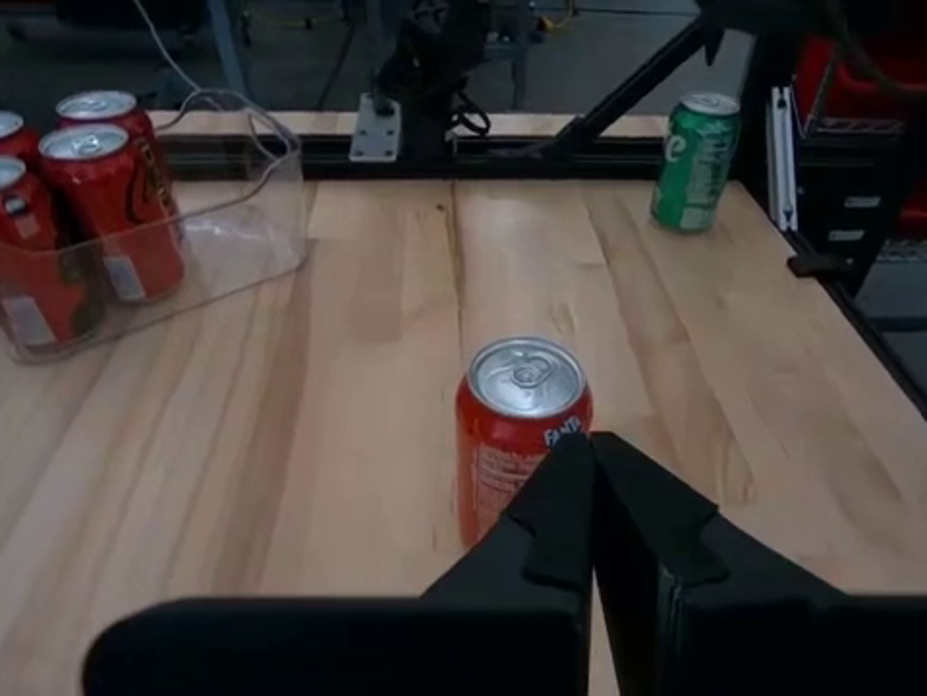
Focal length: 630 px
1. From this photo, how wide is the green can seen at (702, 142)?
Just about 0.062 m.
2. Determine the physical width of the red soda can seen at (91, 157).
Maybe 0.057 m.
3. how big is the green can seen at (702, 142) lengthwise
Looks like 0.129 m.
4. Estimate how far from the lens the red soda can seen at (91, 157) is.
Its depth is about 0.424 m.
